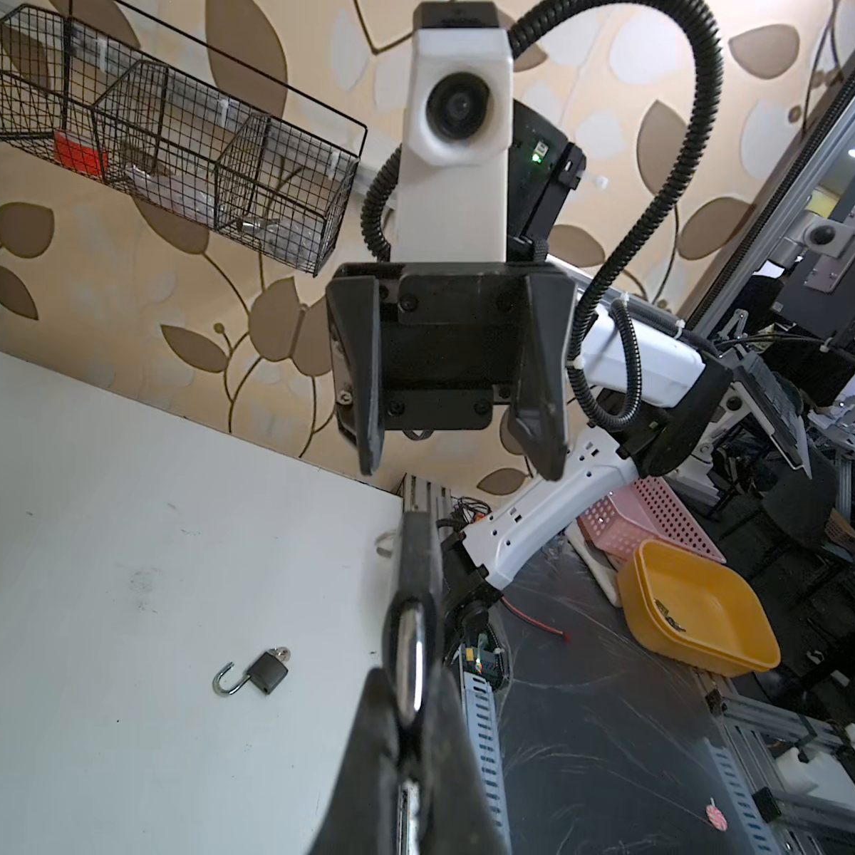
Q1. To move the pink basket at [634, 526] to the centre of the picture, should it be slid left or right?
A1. left

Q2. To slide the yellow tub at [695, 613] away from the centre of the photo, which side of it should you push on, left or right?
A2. left

